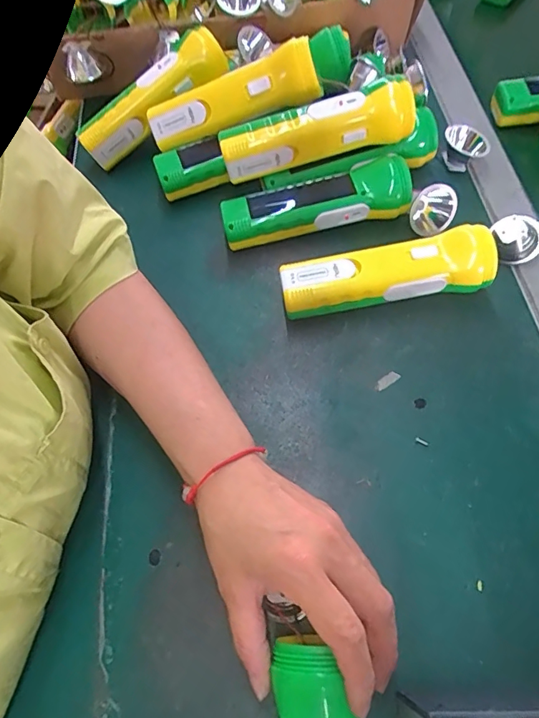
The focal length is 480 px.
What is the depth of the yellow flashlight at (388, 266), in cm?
38.0
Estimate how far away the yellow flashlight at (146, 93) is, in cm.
47.2
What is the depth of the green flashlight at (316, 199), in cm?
42.7
